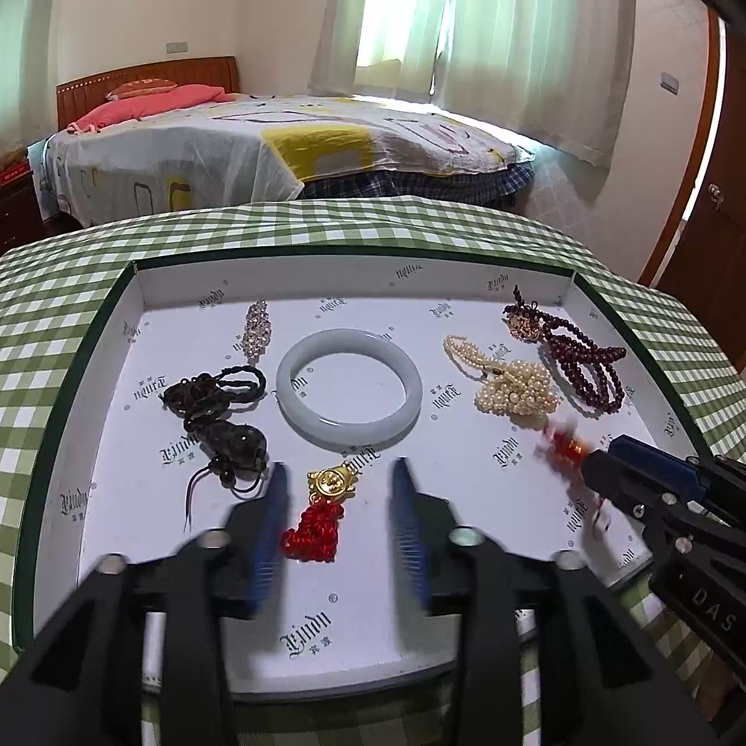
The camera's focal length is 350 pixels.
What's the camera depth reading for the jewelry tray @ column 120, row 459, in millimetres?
Close to 132mm.
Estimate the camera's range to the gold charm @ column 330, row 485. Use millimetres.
About 131mm from the camera.
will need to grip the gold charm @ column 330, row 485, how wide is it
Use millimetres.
My estimate is 19mm.
